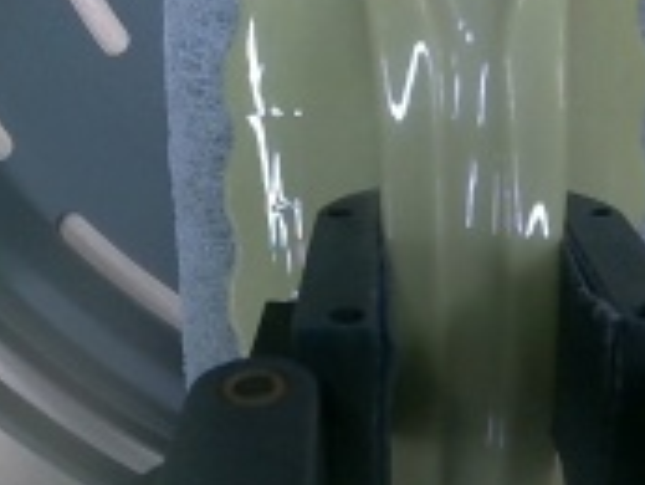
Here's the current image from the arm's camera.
**Please tell me the depth of point (158, 195) as seen from the camera. (Unit: cm) Tell me briefly.**
The z-distance from the camera to point (158, 195) is 21.2cm.

**Which lies at a shorter distance from the camera: point (225, 13) or point (24, 479)? Tell me briefly.**
Between point (225, 13) and point (24, 479), the one that comes first in depth is point (225, 13).

**Please report the distance between the lens and point (91, 151). (Unit: cm) Tell me briefly.**
From the viewpoint of this photo, point (91, 151) is 21.2cm away.

**What's the distance from my viewpoint to point (501, 244), in cm? Tell me briefly.**
From the viewpoint of this photo, point (501, 244) is 8.9cm away.

**Point (501, 244) and point (24, 479): distance, in cm? Tell me briefly.**
Point (24, 479) lies at a distance from point (501, 244) of about 17.8cm.

**If I'm looking through this camera, how far away is point (307, 83), in cm? Tell me briefly.**
Seen from the camera, point (307, 83) lies at a depth of 10.3cm.

**Let me know the depth of point (72, 124). (Unit: cm) Tell me briefly.**
In this image, the depth of point (72, 124) is roughly 21.2cm.

